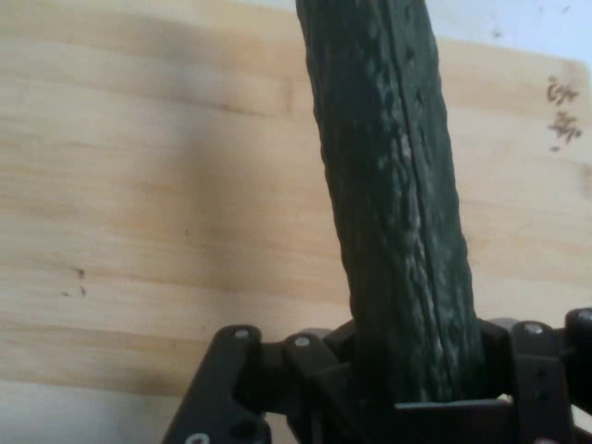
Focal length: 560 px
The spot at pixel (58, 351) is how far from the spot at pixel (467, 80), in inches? 9.0
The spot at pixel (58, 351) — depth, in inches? 8.7
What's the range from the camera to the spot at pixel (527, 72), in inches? 11.6
